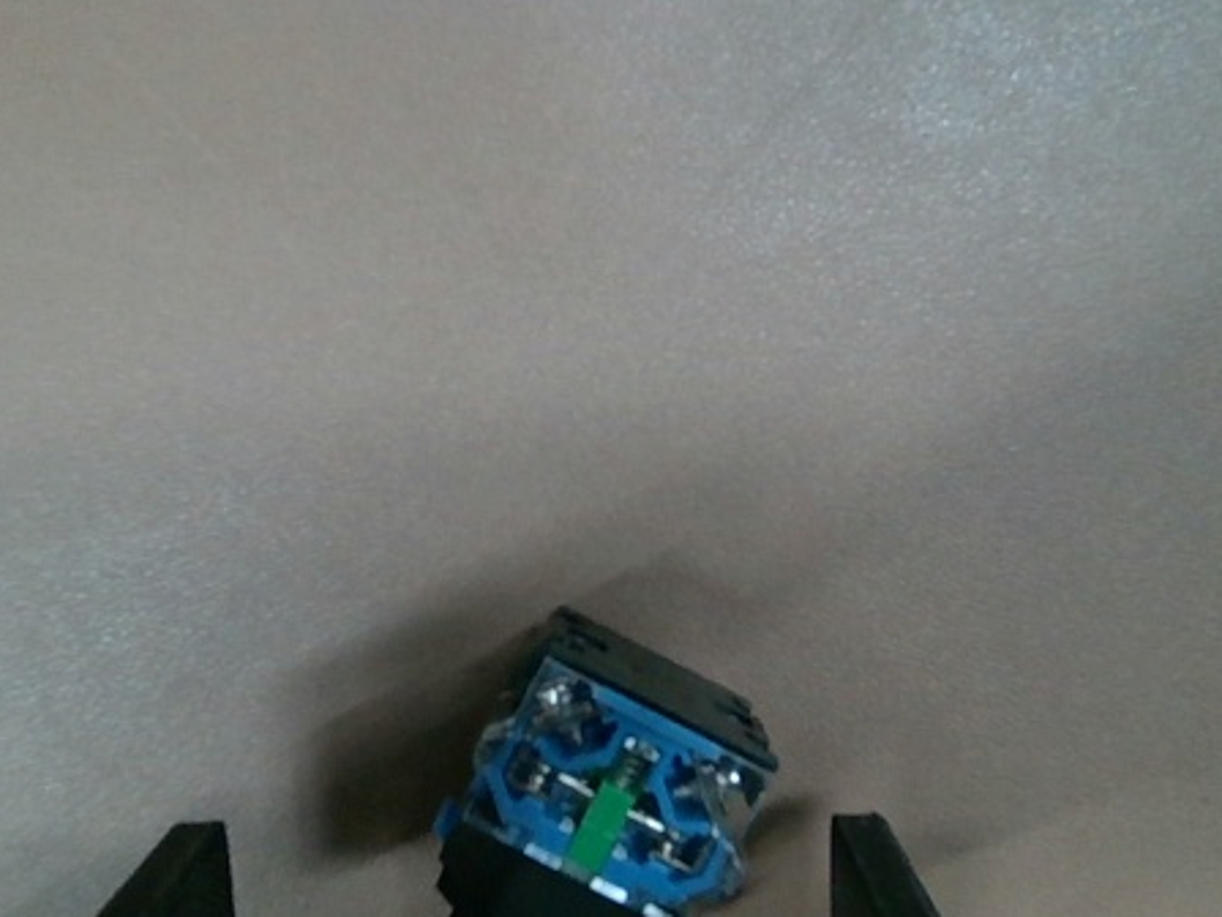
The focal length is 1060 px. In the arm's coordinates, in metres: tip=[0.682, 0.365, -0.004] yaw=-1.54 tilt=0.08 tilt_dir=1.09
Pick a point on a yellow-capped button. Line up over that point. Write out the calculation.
Yellow-capped button: pixel (587, 850)
Spot straight below the gripper: (531, 839)
Gap right in the picture ≈ 0.011 m
Gap up in the picture ≈ 0.012 m
Picture right, in the arm's axes = (cos(yaw), sin(yaw)) = (cos(-1.54), sin(-1.54)) = (0.031, -1.000)
Picture up, in the arm's axes = (-sin(yaw), cos(yaw)) = (1.000, 0.031)
Move = gap right × picture right + gap up × picture up = 0.011 × (0.031, -1.000) + 0.012 × (1.000, 0.031) = (0.012, -0.011) m
Target = tip + move = (0.682, 0.365) + (0.012, -0.011) = (0.694, 0.354) m
Length of the move = √(0.012² + (-0.011)²) = 0.016 m
Lined up before moving (within 0.02 m)? 0.016 < 0.02, so yes
